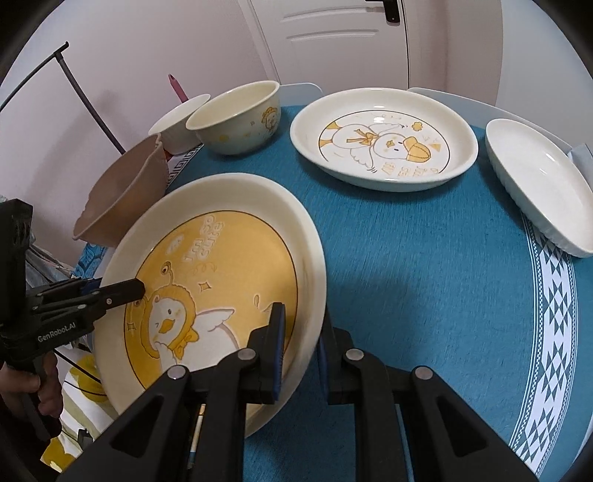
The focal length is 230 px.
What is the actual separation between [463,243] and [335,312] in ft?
0.329

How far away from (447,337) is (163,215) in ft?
0.749

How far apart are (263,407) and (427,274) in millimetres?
117

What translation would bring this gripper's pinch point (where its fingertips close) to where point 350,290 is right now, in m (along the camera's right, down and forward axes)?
(0.031, -0.014, 0.003)

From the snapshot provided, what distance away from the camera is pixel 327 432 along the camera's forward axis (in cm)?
9.2

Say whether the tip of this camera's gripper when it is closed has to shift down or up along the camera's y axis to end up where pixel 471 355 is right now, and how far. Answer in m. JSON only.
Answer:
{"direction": "down", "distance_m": 0.022}

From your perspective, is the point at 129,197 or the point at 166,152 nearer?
the point at 129,197

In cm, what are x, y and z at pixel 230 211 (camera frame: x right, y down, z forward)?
(-5.2, -3.2, 16.9)

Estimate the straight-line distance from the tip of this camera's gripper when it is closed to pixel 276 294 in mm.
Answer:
19

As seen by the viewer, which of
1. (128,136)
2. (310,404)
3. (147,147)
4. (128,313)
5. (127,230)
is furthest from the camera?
(128,136)

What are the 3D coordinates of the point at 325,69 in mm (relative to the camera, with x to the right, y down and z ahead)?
(157, -996, 926)

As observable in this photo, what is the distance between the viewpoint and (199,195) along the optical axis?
0.555 feet

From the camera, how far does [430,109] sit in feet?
0.566

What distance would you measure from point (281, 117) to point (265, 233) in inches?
7.57

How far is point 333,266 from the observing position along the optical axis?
143 millimetres

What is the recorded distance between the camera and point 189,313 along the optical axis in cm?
14.5

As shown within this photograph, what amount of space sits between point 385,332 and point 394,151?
0.502ft

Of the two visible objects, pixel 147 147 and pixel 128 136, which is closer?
pixel 147 147

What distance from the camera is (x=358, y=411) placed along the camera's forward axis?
2.19 inches

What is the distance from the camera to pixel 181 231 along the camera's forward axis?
0.177 m

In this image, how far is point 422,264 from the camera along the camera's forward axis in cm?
12.7

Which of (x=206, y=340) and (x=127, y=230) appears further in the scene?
(x=127, y=230)

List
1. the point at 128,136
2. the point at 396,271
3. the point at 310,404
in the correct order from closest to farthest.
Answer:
the point at 310,404
the point at 396,271
the point at 128,136

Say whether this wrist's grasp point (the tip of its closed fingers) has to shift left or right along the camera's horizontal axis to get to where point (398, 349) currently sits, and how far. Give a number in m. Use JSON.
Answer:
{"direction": "right", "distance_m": 0.054}

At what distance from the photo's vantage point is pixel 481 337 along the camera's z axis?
94 millimetres

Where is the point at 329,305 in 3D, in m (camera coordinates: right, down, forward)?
(0.019, 0.031, 0.130)

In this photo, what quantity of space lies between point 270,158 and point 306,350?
0.191 m
